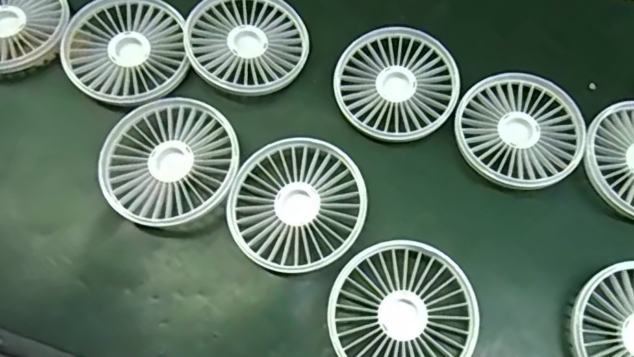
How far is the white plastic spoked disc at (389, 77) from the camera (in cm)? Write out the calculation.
Endpoints: (332, 84), (460, 84)
True size ≈ 9.2 cm
Size in pixels = 460 - 332 = 128 px
Focal length ≈ 520 px
Depth = focal length × true size / size in pixels = 520 × 9.2 / 128 = 37.4 cm
